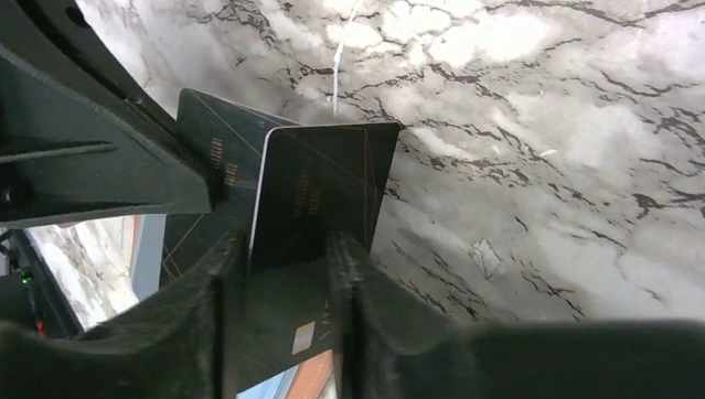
depth excess of point (375, 234) over point (527, 232) (cm) ... 3.5
depth of point (513, 351) (cm) ... 3.4
3D distance between point (106, 127) and point (375, 234) (cm) ... 9.5
point (106, 127) behind point (549, 55) (depth) (cm) ... 2.0
point (641, 312) z-depth (cm) ... 12.0
point (586, 204) depth value (cm) ... 12.4
point (513, 351) / point (641, 312) distance (cm) ... 10.4
point (527, 232)–point (586, 204) distance (cm) ... 1.7
